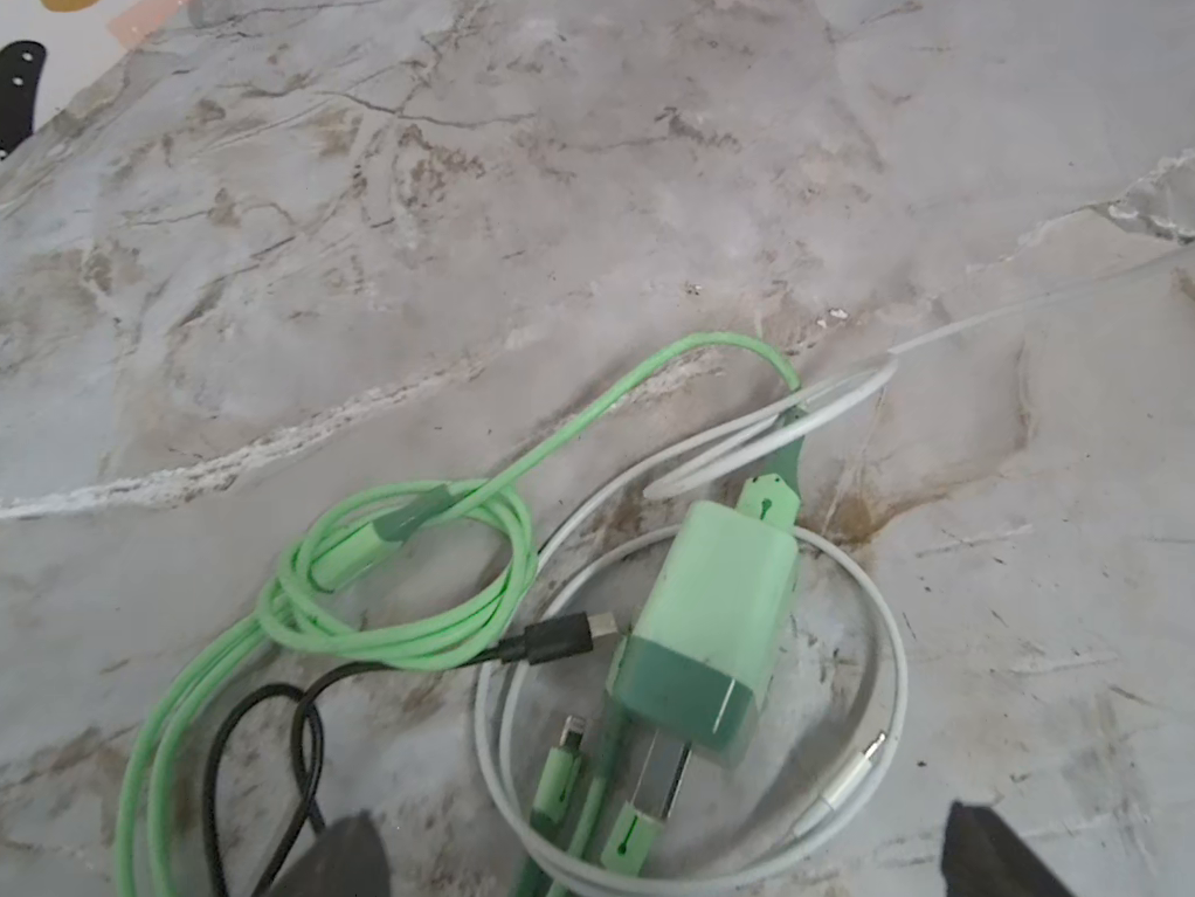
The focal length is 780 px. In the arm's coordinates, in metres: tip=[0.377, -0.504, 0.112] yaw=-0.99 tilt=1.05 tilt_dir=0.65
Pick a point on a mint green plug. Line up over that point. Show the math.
Mint green plug: pixel (707, 637)
Going straight down, the gripper lands at: (720, 896)
Offset right in the picture ≈ 0.002 m
Offset up in the picture ≈ 0.039 m
Picture right, in the arm's axes = (cos(yaw), sin(yaw)) = (cos(-0.99), sin(-0.99)) = (0.549, -0.836)
Picture up, in the arm's axes = (-sin(yaw), cos(yaw)) = (0.836, 0.549)
Move = offset right × picture right + offset up × picture up = 0.002 × (0.549, -0.836) + 0.039 × (0.836, 0.549) = (0.034, 0.020) m
Goal = tip + move = (0.377, -0.504) + (0.034, 0.020) = (0.411, -0.484) m
Length of the move = √(0.034² + 0.020²) = 0.039 m
Lined up already (within 0.02 m)? 0.039 ≥ 0.02, so no
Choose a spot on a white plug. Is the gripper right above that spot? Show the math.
White plug: pixel (844, 784)
Going straight down, the gripper lands at: (720, 896)
Offset right in the picture ≈ 0.028 m
Offset up in the picture ≈ 0.017 m
Picture right, in the arm's axes = (cos(yaw), sin(yaw)) = (cos(-0.99), sin(-0.99)) = (0.549, -0.836)
Picture up, in the arm's axes = (-sin(yaw), cos(yaw)) = (0.836, 0.549)
Move = offset right × picture right + offset up × picture up = 0.028 × (0.549, -0.836) + 0.017 × (0.836, 0.549) = (0.030, -0.014) m
Goal = tip + move = (0.377, -0.504) + (0.030, -0.014) = (0.407, -0.518) m
Length of the move = √(0.030² + (-0.014)²) = 0.033 m
Lined up (within 0.02 m)? 0.033 ≥ 0.02, so no
